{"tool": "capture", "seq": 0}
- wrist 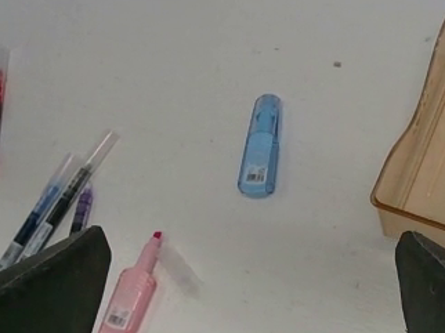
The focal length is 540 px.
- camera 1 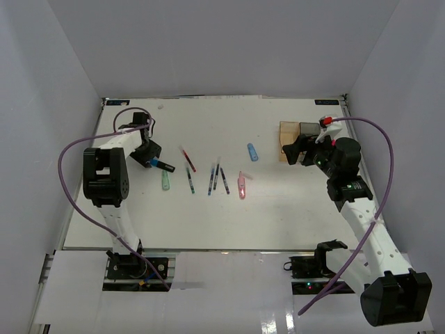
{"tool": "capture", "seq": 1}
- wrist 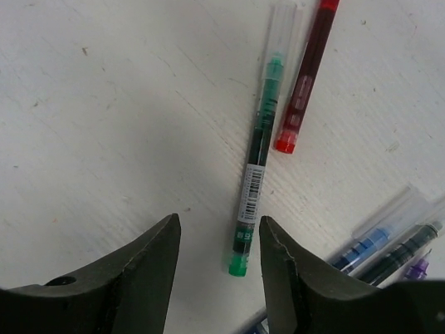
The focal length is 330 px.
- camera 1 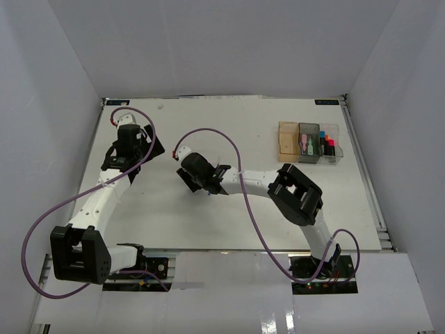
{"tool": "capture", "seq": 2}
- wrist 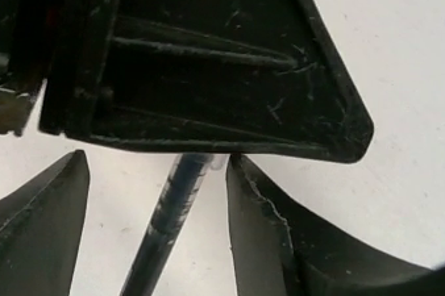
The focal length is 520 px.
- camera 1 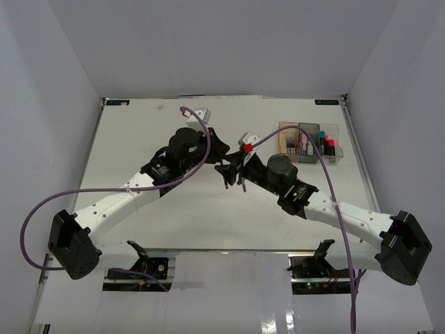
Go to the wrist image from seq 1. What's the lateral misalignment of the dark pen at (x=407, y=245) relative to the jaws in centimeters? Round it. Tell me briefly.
Just about 10cm right.
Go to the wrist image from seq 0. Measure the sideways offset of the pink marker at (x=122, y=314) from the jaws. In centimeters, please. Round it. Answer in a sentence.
It comes to 10cm left.
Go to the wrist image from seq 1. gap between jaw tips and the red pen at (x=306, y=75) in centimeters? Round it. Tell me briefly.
About 9cm.
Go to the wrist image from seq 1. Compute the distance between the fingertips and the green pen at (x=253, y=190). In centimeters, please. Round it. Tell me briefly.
About 3cm straight-line.
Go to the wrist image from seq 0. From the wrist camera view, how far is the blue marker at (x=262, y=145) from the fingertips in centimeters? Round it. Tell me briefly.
Around 26cm, I'd say.
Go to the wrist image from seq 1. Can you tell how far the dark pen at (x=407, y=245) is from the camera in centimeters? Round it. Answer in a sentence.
I'd say 18cm.
